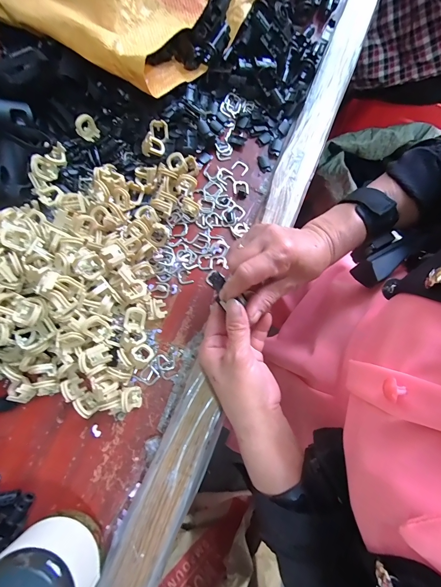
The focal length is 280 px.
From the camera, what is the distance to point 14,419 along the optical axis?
0.961 feet

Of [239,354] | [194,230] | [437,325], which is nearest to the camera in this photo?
[437,325]

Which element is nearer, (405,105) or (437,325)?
(437,325)

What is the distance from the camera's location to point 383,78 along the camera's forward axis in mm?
572

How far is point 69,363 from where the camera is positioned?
285mm

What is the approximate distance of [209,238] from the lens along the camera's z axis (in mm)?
342

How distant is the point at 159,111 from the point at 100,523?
0.46m

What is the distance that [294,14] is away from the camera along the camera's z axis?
15.98 inches

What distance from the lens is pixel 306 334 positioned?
0.36m

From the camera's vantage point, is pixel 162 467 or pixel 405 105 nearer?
pixel 162 467

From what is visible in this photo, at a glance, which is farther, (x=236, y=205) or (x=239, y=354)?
(x=236, y=205)

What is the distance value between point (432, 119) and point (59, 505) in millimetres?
987

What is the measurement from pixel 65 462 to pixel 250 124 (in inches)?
17.71

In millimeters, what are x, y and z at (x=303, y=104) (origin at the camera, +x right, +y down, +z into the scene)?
(109, -249, 371)

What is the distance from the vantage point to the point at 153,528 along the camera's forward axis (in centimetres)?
26.1

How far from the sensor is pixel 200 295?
32.7 cm

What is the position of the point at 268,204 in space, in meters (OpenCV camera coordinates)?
(0.057, -0.107, 0.338)

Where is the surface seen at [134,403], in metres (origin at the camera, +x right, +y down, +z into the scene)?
(-0.090, 0.116, 0.295)

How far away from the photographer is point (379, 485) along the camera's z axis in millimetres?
155

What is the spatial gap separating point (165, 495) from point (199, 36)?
52.0 cm

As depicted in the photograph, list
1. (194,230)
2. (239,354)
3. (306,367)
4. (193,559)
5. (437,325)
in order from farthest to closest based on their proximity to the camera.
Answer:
(193,559), (194,230), (306,367), (239,354), (437,325)

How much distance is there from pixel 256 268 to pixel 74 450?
261mm

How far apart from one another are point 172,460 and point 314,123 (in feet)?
1.40
